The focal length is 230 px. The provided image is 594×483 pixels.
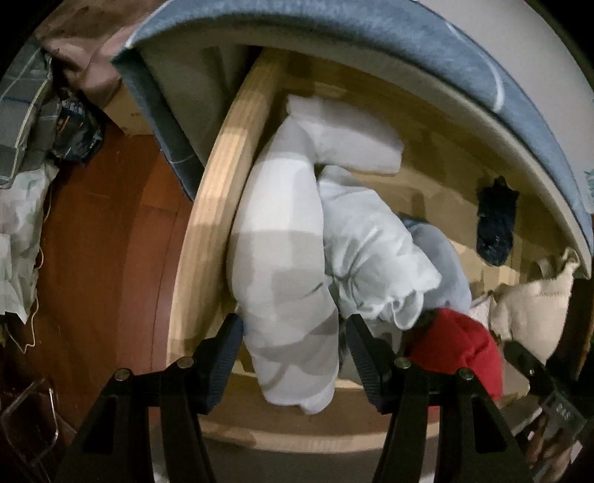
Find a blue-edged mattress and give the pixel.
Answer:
(334, 40)

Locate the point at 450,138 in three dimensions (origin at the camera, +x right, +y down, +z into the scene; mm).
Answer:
(185, -138, 197)

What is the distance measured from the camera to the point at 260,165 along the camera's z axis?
0.13 meters

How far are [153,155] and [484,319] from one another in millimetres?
697

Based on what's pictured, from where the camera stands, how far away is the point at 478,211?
0.20 m

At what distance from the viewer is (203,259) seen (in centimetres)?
9.8

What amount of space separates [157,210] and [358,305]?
0.51 metres

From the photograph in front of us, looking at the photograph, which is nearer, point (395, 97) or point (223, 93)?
point (223, 93)

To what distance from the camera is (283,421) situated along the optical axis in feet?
0.38

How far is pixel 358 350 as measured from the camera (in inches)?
3.66

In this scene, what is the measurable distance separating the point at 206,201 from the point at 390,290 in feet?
0.36

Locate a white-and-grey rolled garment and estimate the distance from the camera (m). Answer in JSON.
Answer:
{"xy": [286, 275], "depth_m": 0.119}

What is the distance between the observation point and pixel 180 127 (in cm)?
11.0

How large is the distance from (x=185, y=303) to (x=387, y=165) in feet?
0.56

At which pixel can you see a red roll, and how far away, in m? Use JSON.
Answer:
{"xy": [460, 352], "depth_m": 0.089}

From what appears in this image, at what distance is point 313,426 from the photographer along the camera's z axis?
115 millimetres

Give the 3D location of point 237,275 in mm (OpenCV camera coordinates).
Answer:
(-30, 11, 121)

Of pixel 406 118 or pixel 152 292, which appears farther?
pixel 152 292

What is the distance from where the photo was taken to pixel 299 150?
132 millimetres

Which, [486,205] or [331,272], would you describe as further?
[486,205]
